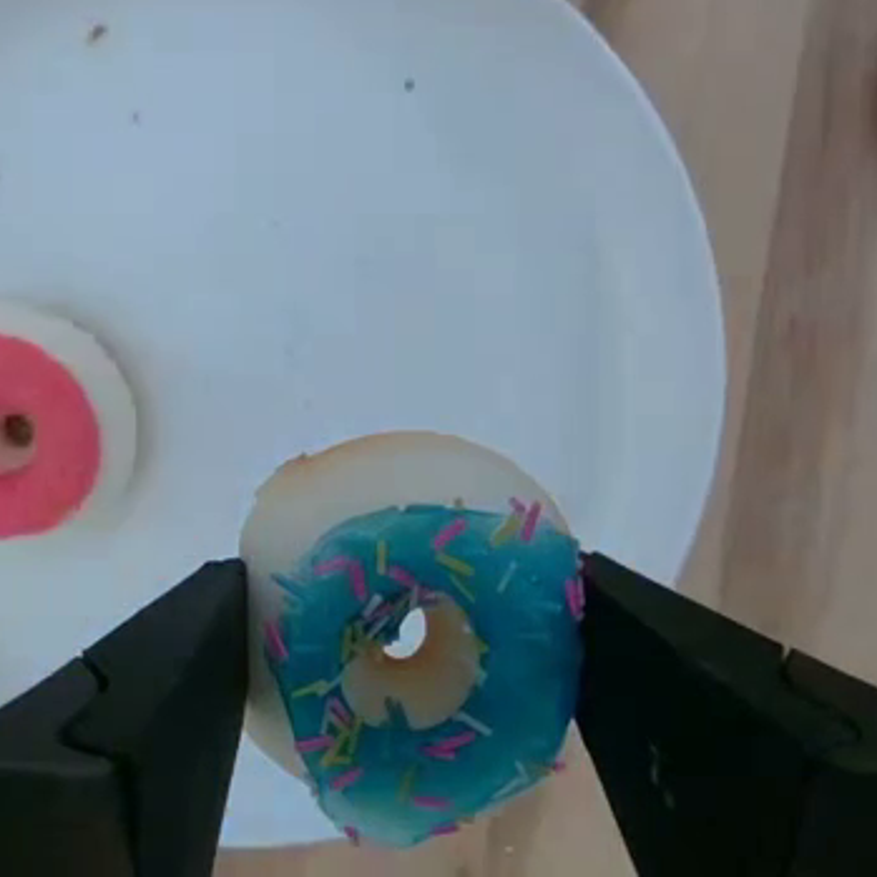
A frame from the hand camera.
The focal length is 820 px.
**Question:** Tell me the width of the blue donut at x=405, y=780 in the real world.
**Answer:** In reality, the blue donut at x=405, y=780 is 3.6 cm wide.

**Question:** What's the depth to the white plate at x=340, y=189?
**Answer:** In camera coordinates, the white plate at x=340, y=189 has a depth of 17.0 cm.

**Question:** I need the actual distance from the blue donut at x=405, y=780 to the white plate at x=340, y=189, not the on-screen one.
**Answer:** Taking depth into account, the blue donut at x=405, y=780 and the white plate at x=340, y=189 are 11.8 cm apart.

